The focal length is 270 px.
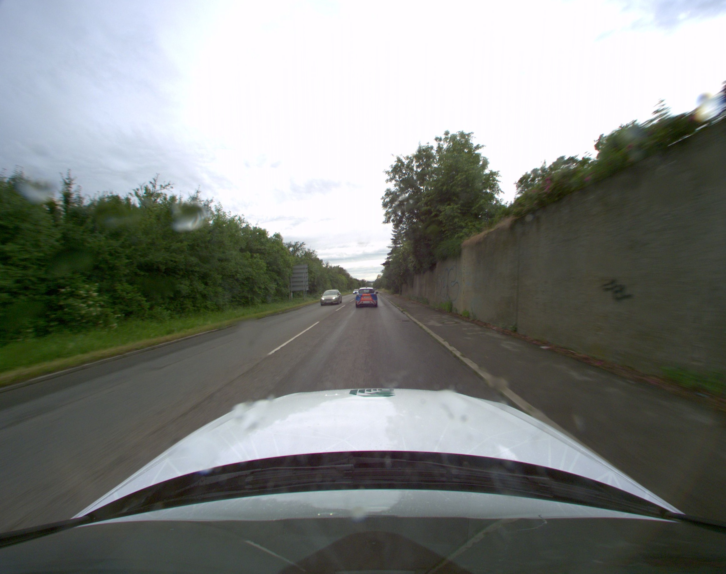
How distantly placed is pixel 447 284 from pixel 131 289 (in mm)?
15661

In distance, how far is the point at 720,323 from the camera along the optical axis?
3175 mm

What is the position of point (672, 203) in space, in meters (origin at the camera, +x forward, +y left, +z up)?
(3.75, -4.20, 1.12)

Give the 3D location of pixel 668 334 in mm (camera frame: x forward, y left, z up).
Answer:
(3716, -4111, -665)

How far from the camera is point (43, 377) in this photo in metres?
5.58

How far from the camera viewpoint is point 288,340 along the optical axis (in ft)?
25.9

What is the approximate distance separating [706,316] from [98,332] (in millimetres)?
15577

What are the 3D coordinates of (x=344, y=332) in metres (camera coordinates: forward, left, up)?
(8.96, 0.78, -1.55)

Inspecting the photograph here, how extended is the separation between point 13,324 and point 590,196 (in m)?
15.8

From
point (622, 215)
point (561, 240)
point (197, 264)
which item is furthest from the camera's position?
point (197, 264)

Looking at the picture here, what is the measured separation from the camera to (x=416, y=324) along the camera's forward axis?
35.4 ft

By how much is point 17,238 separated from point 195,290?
8747mm

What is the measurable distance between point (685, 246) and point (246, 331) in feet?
37.3

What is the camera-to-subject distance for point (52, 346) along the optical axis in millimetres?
7483

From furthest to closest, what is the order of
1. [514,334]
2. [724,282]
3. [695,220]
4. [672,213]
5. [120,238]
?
[120,238] → [514,334] → [672,213] → [695,220] → [724,282]

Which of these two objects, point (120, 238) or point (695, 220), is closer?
point (695, 220)

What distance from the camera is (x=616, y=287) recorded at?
456cm

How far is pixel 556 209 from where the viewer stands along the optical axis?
6146 mm

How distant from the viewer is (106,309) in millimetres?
11119

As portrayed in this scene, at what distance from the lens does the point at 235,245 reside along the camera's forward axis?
2229 cm

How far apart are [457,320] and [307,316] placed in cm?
790

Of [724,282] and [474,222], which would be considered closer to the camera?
[724,282]

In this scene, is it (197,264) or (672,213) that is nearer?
(672,213)
